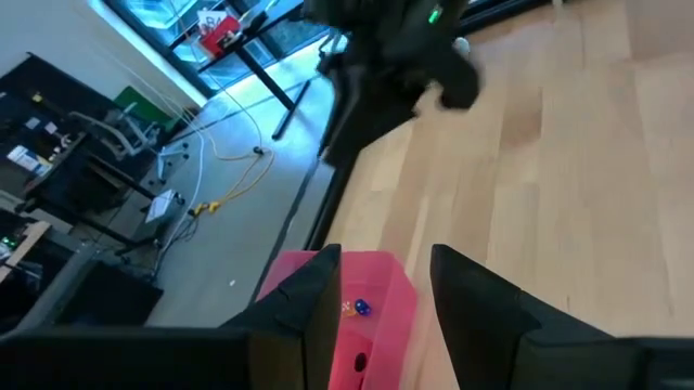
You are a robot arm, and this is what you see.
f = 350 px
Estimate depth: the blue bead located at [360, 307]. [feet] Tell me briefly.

Somewhere near 1.3 ft.

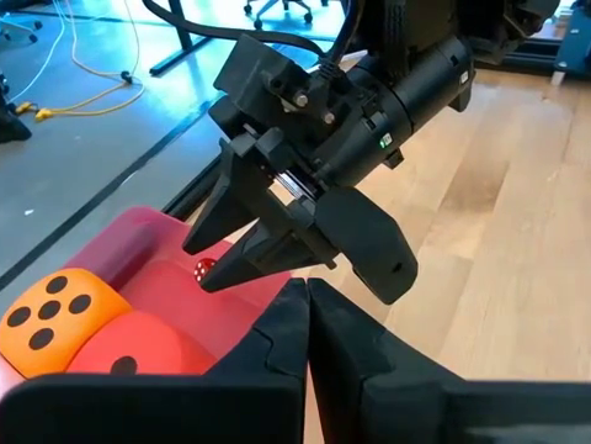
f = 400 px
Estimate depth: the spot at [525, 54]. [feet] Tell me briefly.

Somewhere near 2.0 ft.

